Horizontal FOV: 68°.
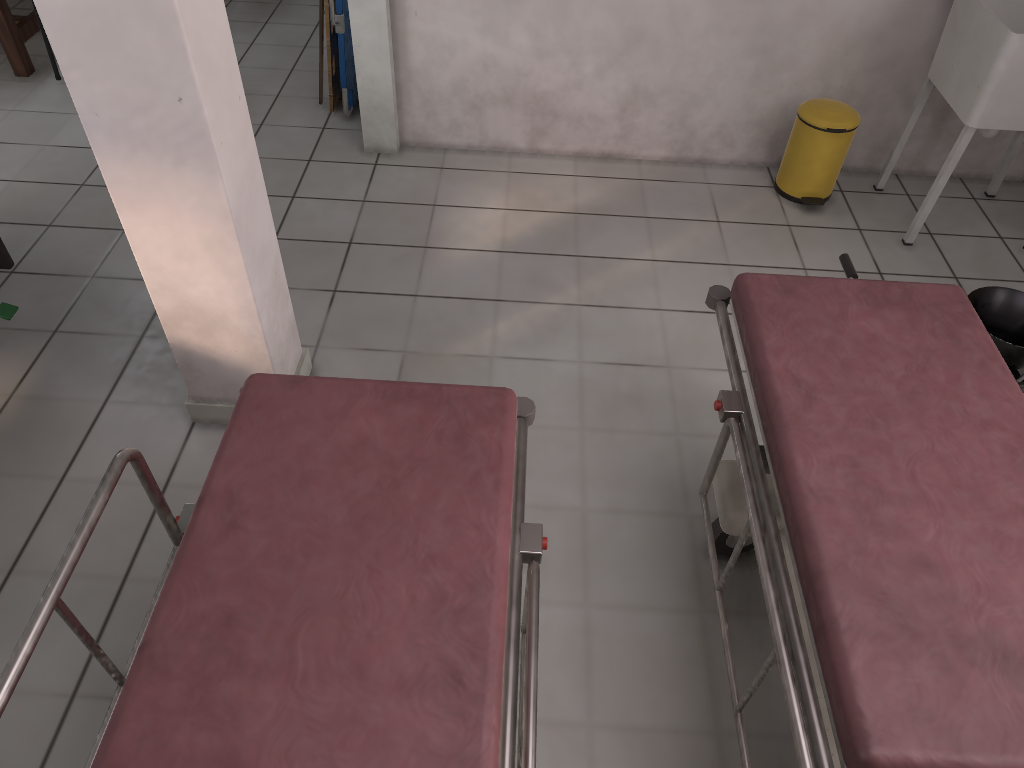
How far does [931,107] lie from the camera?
3.263m

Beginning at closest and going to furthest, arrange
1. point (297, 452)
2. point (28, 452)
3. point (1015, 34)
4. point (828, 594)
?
1. point (828, 594)
2. point (297, 452)
3. point (28, 452)
4. point (1015, 34)

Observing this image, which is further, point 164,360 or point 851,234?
point 851,234

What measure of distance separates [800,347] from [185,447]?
1725 millimetres

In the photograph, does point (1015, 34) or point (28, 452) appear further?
point (1015, 34)

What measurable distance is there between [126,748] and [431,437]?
2.223 ft

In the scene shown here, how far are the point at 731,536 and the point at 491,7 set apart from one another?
90.01 inches

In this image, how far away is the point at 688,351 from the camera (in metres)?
2.616

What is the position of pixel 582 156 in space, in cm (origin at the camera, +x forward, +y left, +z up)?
(349.8, -32.6, 105.1)

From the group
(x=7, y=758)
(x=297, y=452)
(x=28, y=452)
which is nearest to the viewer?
(x=297, y=452)

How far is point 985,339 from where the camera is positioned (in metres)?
1.694

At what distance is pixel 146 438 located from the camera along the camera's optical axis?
2263 mm

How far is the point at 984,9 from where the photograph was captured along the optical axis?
2620mm

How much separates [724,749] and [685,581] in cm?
42.1

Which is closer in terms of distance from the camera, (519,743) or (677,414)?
(519,743)

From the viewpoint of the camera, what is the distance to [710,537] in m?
1.749

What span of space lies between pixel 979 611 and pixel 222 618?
1209 millimetres

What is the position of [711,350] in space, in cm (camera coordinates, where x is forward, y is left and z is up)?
(262.4, -69.1, 11.6)

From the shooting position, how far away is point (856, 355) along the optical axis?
5.385 ft

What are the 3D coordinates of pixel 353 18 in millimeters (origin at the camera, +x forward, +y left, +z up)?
(3027, 634, 1461)

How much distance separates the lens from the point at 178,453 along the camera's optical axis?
2.229 m

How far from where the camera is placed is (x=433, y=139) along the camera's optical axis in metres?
3.473

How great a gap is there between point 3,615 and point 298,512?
3.607ft
